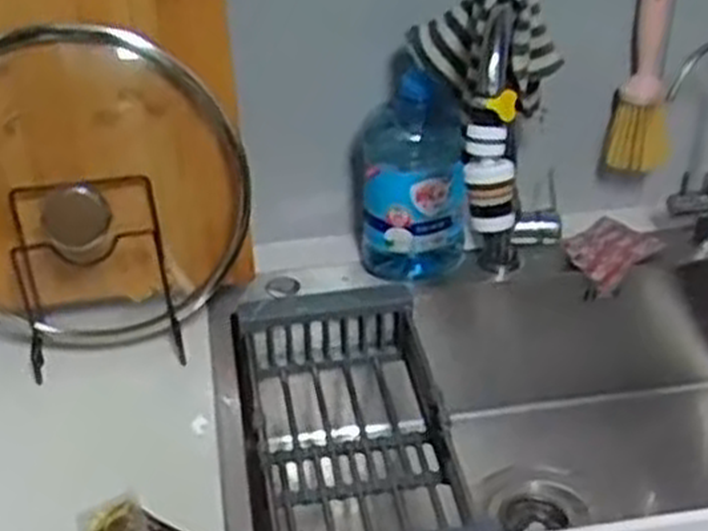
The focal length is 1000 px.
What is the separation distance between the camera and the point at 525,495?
1.116 meters

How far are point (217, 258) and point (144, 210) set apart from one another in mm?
95

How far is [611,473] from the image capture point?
1218mm

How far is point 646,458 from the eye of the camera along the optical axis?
1.224 m

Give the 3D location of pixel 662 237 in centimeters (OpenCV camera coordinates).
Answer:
(35.3, -3.2, 114.1)

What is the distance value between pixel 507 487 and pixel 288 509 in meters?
0.314

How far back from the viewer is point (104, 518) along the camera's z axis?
0.826 m

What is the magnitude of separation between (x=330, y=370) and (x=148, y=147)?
329mm

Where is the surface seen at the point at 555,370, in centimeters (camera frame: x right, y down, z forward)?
(24.4, 12.7, 120.0)

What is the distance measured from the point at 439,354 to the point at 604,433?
23.1cm

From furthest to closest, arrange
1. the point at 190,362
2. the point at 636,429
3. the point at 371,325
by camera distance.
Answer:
the point at 636,429 → the point at 371,325 → the point at 190,362

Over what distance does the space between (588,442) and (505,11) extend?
576 mm

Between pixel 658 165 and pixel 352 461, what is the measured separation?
0.469 metres

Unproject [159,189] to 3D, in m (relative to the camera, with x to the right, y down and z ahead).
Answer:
(-0.189, -0.073, 0.976)

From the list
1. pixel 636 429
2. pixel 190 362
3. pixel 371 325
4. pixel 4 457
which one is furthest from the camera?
pixel 636 429

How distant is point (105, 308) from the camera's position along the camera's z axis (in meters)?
0.987

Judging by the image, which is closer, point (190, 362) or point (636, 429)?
point (190, 362)

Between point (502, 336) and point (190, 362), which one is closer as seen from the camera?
point (190, 362)

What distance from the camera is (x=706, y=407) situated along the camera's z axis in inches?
48.35

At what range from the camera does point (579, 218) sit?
3.984ft

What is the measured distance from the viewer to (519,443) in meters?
1.167

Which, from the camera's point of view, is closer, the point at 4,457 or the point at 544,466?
the point at 4,457

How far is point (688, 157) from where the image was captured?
43.45 inches
